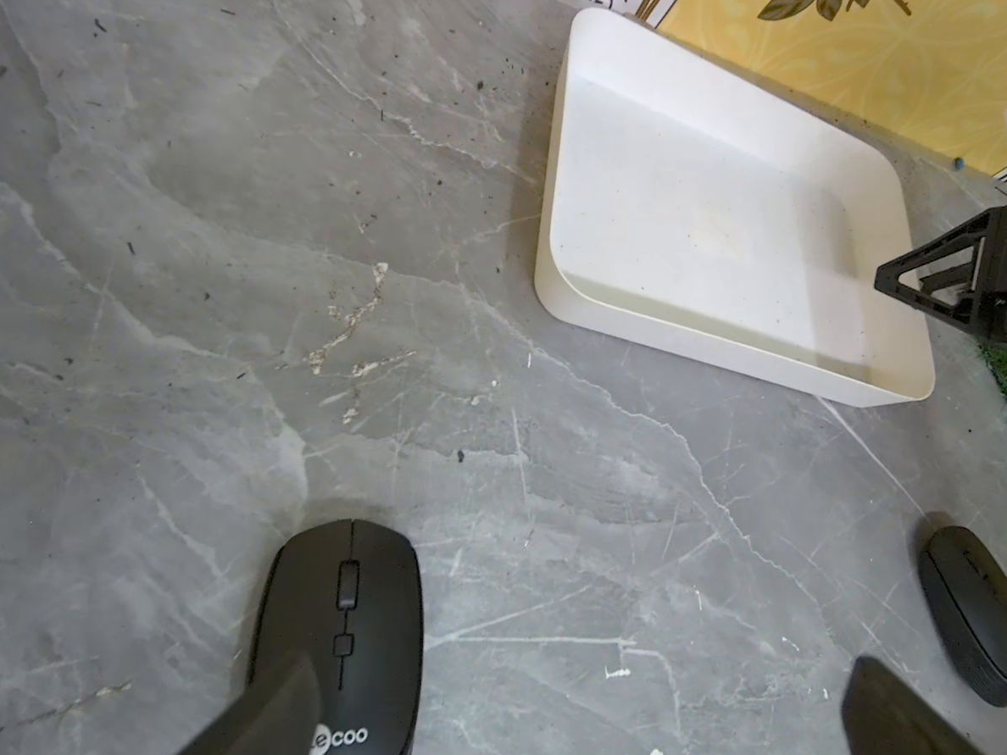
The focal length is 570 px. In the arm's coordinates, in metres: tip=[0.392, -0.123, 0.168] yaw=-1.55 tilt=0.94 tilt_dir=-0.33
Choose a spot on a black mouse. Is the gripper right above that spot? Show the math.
Black mouse: at (339, 655)
Going straight down, the gripper lands at: (415, 651)
Offset right in the picture ≈ -0.027 m
Offset up in the picture ≈ 0.000 m
Picture right, in the arm's axes = (cos(yaw), sin(yaw)) = (cos(-1.55), sin(-1.55)) = (0.021, -1.000)
Picture up, in the arm's axes = (-sin(yaw), cos(yaw)) = (1.000, 0.021)
Move = offset right · picture right + offset up · picture up = -0.027 · (0.021, -1.000) + 0.000 · (1.000, 0.021) = (-0.001, 0.027) m
Target = tip + move = (0.392, -0.123) + (-0.001, 0.027) = (0.391, -0.096) m
Distance to move = √((-0.001)² + 0.027²) = 0.027 m
Lined up (within 0.02 m)? 0.027 ≥ 0.02, so no
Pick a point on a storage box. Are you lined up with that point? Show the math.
Storage box: at (715, 226)
Going straight down, the gripper lands at: (415, 651)
Offset right in the picture ≈ 0.184 m
Offset up in the picture ≈ 0.243 m
Picture right, in the arm's axes = (cos(yaw), sin(yaw)) = (cos(-1.55), sin(-1.55)) = (0.021, -1.000)
Picture up, in the arm's axes = (-sin(yaw), cos(yaw)) = (1.000, 0.021)
Move = offset right · picture right + offset up · picture up = 0.184 · (0.021, -1.000) + 0.243 · (1.000, 0.021) = (0.247, -0.179) m
Target = tip + move = (0.392, -0.123) + (0.247, -0.179) = (0.639, -0.302) m
Distance to move = √(0.247² + (-0.179)²) = 0.305 m
Lined up (within 0.02 m)? 0.305 ≥ 0.02, so no
